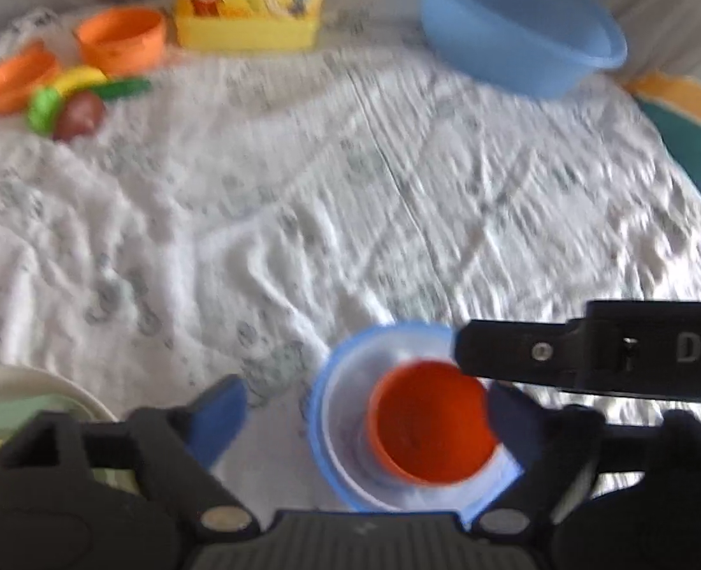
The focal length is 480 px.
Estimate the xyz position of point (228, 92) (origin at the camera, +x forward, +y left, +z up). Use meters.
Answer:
(0.390, 0.110, 0.172)

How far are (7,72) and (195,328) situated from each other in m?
0.367

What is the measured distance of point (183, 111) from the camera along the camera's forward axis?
365mm

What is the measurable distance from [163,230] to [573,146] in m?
0.397

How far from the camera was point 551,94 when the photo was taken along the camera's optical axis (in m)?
0.470

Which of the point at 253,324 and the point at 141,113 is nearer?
the point at 253,324

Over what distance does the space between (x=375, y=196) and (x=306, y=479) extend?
0.210 meters

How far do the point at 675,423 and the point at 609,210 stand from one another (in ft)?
1.202

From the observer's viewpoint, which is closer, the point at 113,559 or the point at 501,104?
the point at 113,559

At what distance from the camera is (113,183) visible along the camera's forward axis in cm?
30.9

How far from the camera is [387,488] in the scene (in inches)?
7.77

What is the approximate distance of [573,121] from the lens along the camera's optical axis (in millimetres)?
467

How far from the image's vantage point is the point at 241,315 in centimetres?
27.0

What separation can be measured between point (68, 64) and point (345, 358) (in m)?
0.414

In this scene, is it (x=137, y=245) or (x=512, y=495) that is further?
(x=137, y=245)

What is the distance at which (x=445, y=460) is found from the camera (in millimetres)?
217

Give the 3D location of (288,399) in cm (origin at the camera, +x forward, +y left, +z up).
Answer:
(24.7, 3.3, -6.1)

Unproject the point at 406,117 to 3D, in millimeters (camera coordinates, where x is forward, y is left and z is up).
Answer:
(413, -51, 153)

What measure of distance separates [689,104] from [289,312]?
2.116 ft

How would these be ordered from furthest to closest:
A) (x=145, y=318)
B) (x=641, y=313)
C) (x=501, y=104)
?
(x=501, y=104) > (x=145, y=318) > (x=641, y=313)

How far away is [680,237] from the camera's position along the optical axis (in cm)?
38.8

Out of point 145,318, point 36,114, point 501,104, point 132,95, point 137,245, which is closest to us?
point 145,318

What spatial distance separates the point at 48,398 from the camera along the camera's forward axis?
204 millimetres
